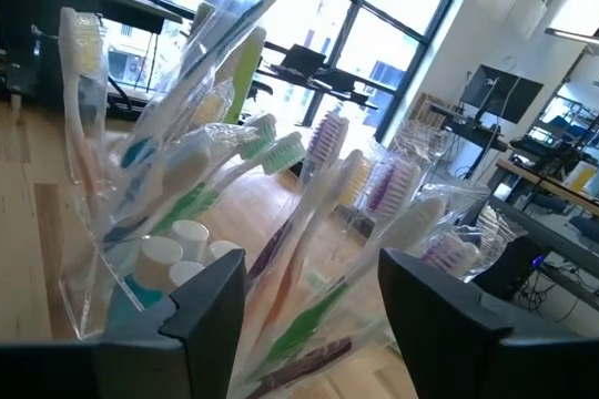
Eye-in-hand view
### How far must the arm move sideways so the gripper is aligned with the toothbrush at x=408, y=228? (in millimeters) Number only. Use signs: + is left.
-41

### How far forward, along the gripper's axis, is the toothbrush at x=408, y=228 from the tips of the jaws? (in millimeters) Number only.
40

